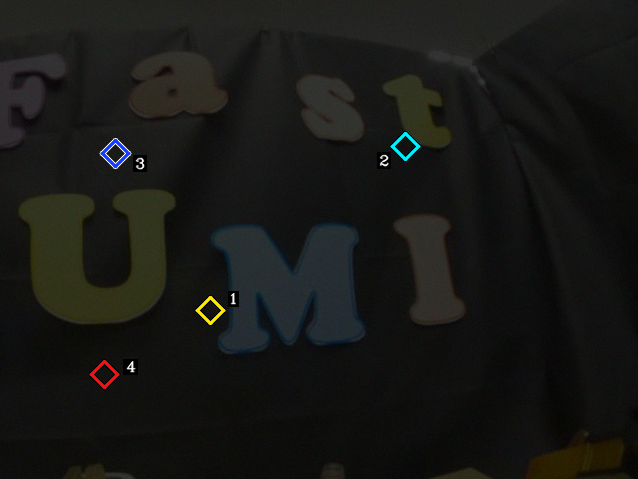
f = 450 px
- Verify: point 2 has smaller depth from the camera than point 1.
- no
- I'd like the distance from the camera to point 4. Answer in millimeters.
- roughly 784 mm
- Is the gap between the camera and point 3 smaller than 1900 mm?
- yes
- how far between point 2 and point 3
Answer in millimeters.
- roughly 775 mm
